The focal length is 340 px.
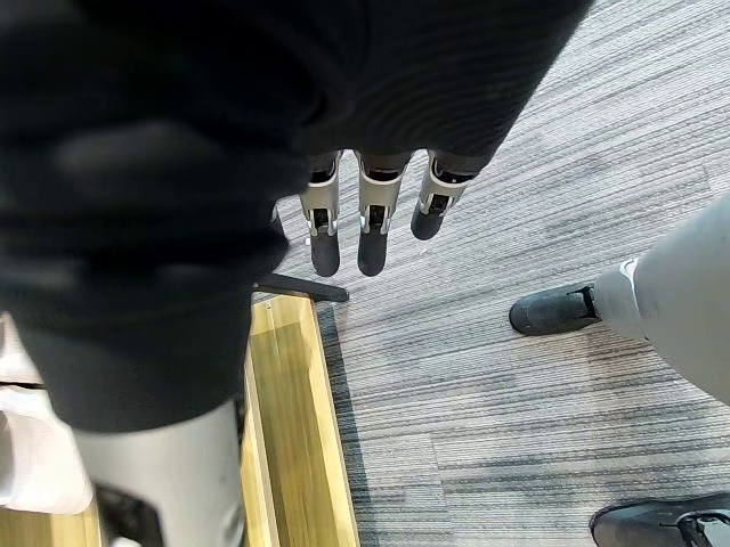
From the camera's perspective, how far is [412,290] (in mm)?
616

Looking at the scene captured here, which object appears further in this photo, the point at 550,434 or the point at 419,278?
the point at 419,278

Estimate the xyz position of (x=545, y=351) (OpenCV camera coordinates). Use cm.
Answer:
(28.4, 9.8, 51.4)

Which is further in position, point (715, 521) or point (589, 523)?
point (589, 523)

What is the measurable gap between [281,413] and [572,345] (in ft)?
1.552

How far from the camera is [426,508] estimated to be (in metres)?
0.581

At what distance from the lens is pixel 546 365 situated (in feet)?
1.682

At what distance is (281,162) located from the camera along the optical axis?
0.051 m

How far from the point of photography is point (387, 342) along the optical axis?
2.076 feet

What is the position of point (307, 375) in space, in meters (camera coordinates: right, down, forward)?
(-0.082, 0.152, 0.586)

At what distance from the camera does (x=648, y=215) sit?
0.467 metres

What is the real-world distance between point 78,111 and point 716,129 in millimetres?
673

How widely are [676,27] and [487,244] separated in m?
0.389

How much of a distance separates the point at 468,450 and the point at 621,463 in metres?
0.203

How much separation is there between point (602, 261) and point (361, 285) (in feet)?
1.263

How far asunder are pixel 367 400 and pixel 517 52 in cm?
64.2

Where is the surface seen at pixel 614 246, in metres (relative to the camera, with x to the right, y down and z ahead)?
(0.362, -0.055, 0.482)

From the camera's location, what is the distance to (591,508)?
47.8cm

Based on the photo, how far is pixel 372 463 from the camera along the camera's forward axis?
0.632 m

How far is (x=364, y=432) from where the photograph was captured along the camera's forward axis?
64.4 cm

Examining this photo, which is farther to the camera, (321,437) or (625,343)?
(321,437)
